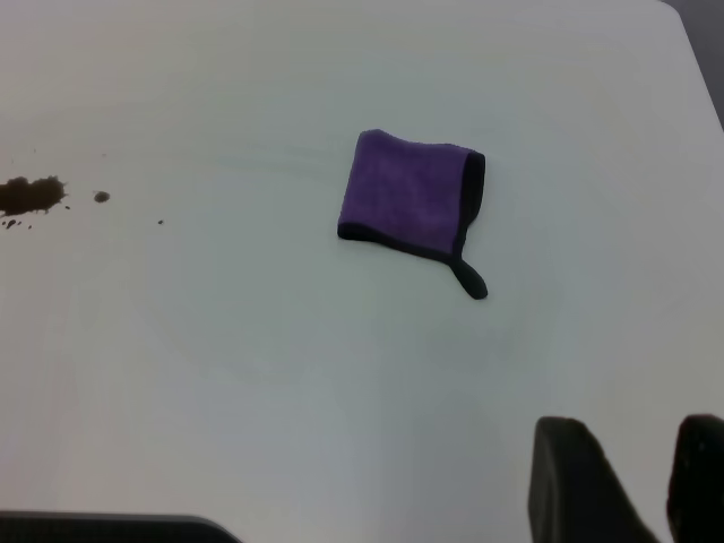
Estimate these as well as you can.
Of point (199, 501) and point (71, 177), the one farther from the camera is point (71, 177).
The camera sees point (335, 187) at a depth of 61.6 centimetres.
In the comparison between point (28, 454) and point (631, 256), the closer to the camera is point (28, 454).
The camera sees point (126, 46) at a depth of 71.2 centimetres.
